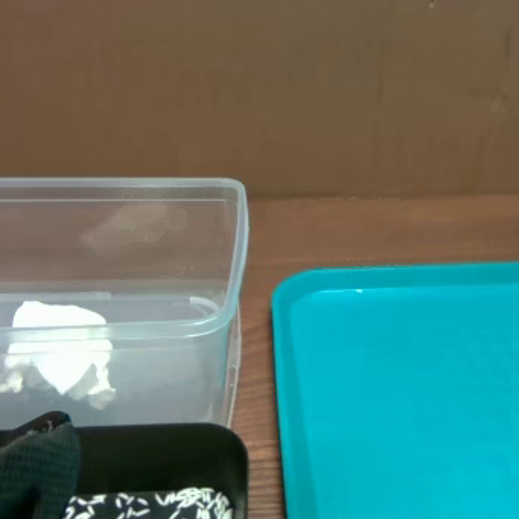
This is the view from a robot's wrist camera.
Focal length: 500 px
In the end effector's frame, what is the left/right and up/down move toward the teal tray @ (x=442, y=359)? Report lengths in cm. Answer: 9.2cm to the right / 15.0cm down.
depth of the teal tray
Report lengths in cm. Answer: Roughly 36.3cm.
